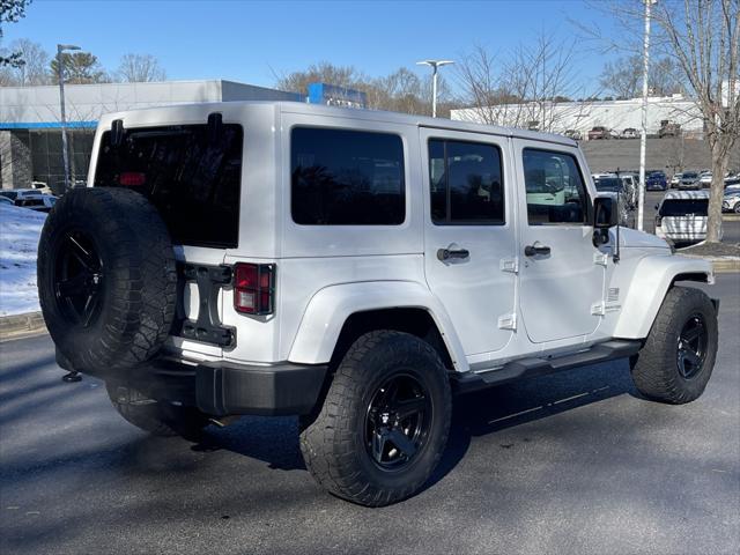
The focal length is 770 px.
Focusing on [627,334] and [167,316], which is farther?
[627,334]

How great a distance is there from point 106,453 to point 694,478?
377cm

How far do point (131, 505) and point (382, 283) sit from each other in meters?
1.86

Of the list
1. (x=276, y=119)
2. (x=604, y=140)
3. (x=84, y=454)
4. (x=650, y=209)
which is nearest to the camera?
(x=276, y=119)

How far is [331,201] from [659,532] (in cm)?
242

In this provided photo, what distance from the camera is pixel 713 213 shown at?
59.5 ft

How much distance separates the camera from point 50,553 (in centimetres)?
369

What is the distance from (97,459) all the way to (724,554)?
372 centimetres

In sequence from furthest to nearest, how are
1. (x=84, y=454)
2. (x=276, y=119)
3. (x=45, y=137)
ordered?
(x=45, y=137) > (x=84, y=454) > (x=276, y=119)

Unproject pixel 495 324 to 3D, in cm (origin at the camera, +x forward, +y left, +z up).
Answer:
(488, -80, -30)

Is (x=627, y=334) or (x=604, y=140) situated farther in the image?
(x=604, y=140)

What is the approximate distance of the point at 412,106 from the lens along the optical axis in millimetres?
34812

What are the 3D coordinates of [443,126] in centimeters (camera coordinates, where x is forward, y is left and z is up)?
(463, -44, 91)

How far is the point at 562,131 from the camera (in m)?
24.5

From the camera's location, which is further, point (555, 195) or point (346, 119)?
point (555, 195)

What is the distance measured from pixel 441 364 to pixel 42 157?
4939cm

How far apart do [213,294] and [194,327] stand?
0.24 meters

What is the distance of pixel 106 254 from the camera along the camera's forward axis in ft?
12.4

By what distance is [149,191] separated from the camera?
434 cm

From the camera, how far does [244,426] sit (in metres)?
5.67

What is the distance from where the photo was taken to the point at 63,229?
4.06m

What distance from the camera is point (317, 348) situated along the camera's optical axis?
380cm

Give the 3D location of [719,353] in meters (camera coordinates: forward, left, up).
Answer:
(8.26, -3.76, -0.81)
